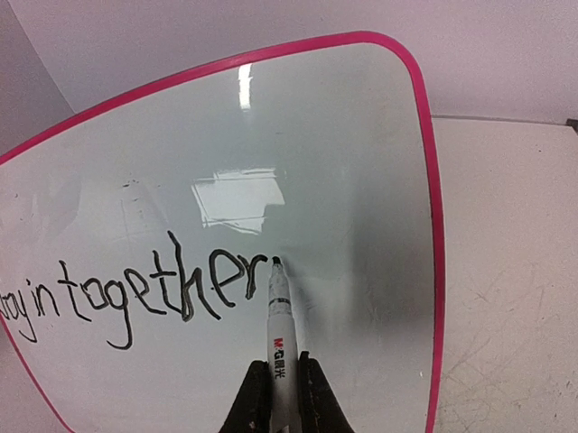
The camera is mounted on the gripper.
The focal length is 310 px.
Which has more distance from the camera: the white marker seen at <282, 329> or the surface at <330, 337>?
The surface at <330, 337>.
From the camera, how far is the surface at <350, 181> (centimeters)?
~13.8 centimeters.
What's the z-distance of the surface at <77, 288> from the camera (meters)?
~0.171 meters.
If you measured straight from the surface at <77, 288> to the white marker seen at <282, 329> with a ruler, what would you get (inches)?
~6.0 inches.
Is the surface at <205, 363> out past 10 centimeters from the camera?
Yes.
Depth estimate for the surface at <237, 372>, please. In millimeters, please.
~171 millimeters.
